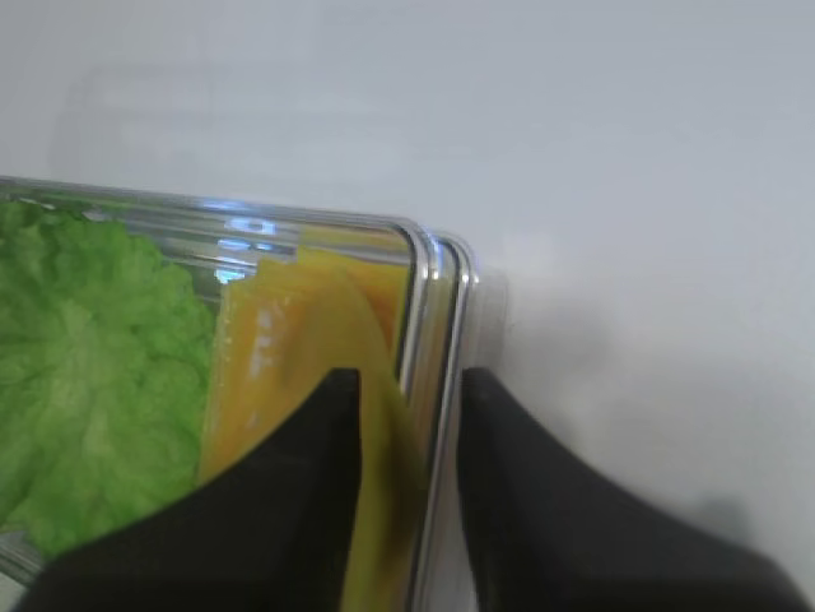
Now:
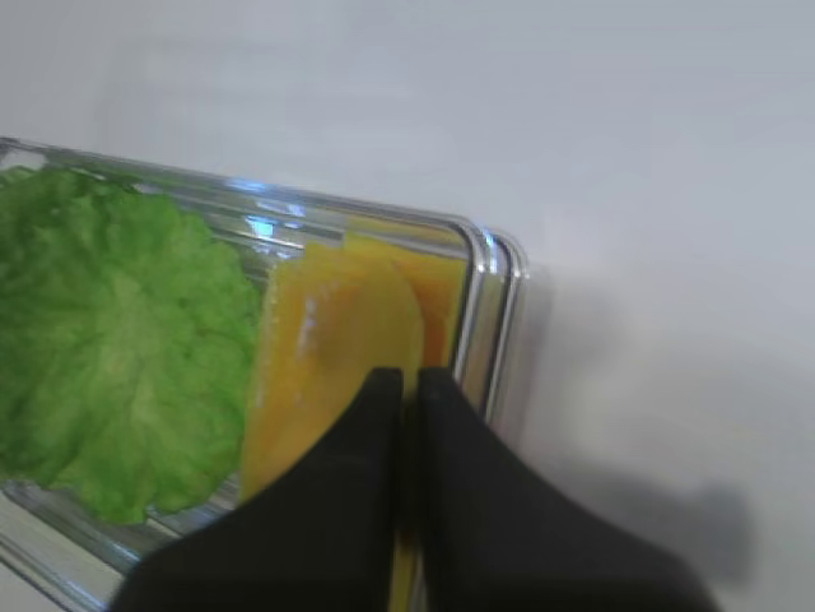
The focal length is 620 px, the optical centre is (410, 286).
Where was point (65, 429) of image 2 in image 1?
[16, 467]
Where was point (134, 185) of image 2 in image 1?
[84, 213]
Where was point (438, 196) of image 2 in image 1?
[391, 211]
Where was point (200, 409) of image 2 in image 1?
[155, 438]
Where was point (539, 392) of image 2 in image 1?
hidden
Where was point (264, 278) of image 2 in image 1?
[218, 299]
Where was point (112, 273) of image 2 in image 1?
[62, 303]
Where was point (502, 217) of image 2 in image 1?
[454, 227]
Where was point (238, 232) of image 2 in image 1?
[193, 255]
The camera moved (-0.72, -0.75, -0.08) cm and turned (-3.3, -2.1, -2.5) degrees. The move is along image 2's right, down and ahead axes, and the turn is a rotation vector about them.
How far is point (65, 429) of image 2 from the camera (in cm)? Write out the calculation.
Same point in image 1: (16, 467)
Lens distortion: small
Corrected for the turn = (16, 467) rotated by (3.3, 2.1, 2.5) degrees = (46, 409)
Parallax in y = 409 − 429 = -20 px
Pixels from centre = 409 − 286 = 123 px
Depth = (focal length × move down − pixels from centre × move ahead) / parallax = (620 × (-0.75) − 123 × (-0.08)) / (-20) = (-465 − (-9.84)) / (-20) = -455.16 / (-20) = 22.8 cm
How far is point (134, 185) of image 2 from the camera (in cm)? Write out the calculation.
Same point in image 1: (84, 213)
Lens distortion: small
Corrected for the turn = (84, 213) rotated by (3.3, 2.1, 2.5) degrees = (114, 165)
Parallax in x = 114 − 134 = -20 px
Pixels from centre = 114 − 410 = -296 px
Depth = (focal length × move right − pixels from centre × move ahead) / parallax = (620 × (-0.72) − (-296) × (-0.08)) / (-20) = (-446.4 − 23.68) / (-20) = -470.08 / (-20) = 23.5 cm
